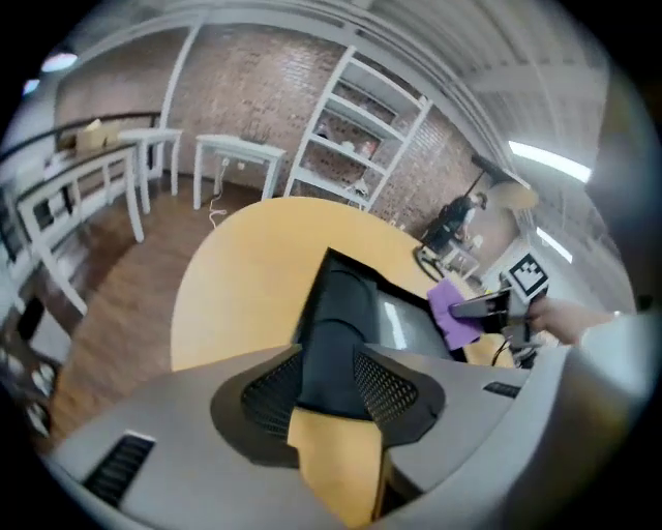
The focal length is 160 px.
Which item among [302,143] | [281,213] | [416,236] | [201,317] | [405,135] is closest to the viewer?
[201,317]

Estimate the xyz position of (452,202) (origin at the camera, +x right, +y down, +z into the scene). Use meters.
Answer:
(1.864, -0.924, 1.950)

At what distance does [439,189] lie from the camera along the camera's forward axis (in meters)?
2.258

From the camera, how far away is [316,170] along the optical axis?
6.395 feet

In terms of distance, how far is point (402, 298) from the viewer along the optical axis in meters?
0.319

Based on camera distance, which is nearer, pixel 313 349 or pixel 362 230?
pixel 313 349

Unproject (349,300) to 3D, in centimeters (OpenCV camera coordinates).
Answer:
(3.1, 6.3, 25.6)

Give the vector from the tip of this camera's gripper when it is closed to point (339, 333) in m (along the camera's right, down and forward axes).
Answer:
(0.005, 0.044, 0.093)

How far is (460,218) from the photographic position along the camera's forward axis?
187.4cm

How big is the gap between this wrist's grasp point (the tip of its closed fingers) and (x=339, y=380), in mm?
95

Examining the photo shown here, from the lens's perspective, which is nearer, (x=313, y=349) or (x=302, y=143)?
(x=313, y=349)

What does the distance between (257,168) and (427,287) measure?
234.0 cm

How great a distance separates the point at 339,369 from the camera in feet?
0.547

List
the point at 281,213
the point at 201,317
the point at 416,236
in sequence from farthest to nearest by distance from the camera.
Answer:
the point at 416,236, the point at 281,213, the point at 201,317

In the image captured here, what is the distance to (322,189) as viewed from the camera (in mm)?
2146

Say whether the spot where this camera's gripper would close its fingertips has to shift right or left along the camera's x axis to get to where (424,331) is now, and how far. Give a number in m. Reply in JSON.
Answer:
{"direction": "right", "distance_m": 0.182}

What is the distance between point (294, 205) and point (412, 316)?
1.474 ft

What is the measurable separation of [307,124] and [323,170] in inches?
24.83

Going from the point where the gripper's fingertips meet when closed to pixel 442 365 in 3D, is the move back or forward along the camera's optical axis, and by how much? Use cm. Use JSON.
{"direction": "back", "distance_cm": 4.6}

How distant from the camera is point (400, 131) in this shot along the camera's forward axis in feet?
5.494

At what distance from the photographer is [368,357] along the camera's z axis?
0.095 meters

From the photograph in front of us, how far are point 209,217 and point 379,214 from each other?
7.809 ft

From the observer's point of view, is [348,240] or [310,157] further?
[310,157]

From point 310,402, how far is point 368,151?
2063 millimetres

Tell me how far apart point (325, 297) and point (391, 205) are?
2.596 m

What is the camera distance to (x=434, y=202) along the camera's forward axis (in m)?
2.409

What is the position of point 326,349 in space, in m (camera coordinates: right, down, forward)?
(-0.005, 0.107, 0.180)
